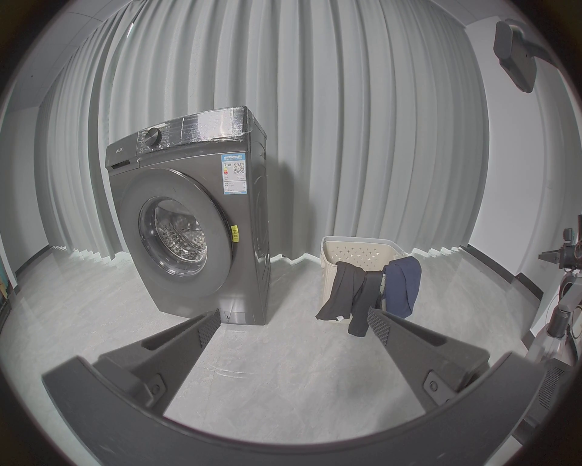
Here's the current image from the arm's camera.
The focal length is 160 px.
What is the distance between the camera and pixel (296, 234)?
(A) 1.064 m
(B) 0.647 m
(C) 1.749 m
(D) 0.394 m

(A)

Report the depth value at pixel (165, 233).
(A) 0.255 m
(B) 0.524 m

(B)

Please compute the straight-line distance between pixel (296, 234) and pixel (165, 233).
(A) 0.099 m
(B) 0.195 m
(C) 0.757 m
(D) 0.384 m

(C)

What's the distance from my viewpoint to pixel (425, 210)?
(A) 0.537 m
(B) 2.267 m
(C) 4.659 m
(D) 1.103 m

(D)

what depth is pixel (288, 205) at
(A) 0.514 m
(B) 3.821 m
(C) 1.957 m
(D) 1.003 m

(D)

